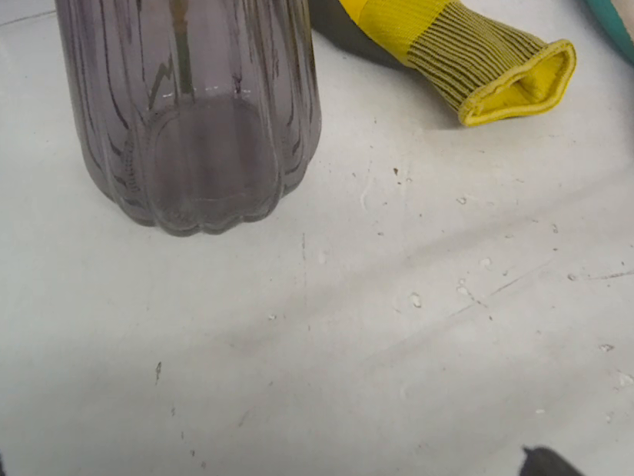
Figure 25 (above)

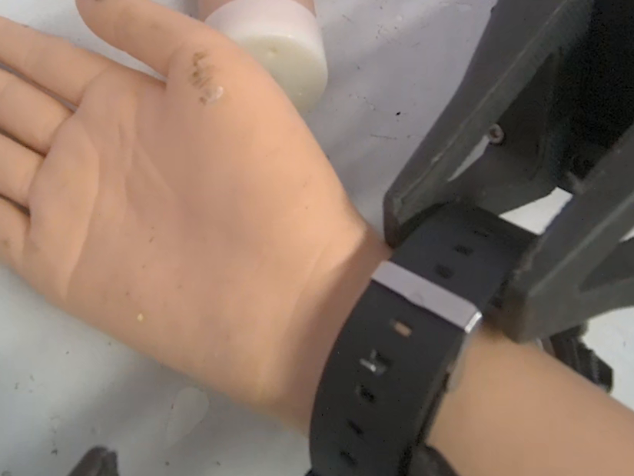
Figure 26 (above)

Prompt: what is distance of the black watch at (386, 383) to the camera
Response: approx. 10.1 centimetres

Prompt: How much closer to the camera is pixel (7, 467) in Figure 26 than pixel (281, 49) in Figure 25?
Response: 3.6 centimetres

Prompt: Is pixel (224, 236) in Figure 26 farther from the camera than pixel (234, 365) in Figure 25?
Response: no

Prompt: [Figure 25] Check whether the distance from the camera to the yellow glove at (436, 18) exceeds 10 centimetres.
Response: yes

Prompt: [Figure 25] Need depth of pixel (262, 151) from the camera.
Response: approx. 20.2 centimetres

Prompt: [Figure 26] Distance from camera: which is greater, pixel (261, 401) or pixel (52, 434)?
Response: pixel (52, 434)

